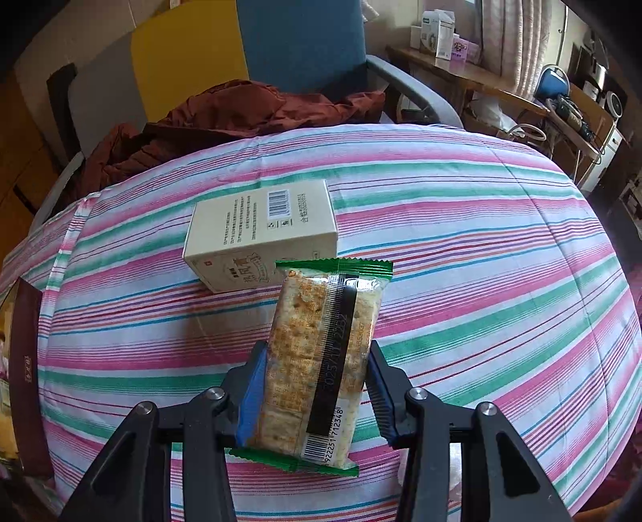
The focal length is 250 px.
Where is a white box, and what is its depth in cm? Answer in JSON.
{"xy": [237, 234], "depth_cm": 14.4}
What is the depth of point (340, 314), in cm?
11.2
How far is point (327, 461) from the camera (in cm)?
9.0
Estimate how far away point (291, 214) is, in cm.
14.8
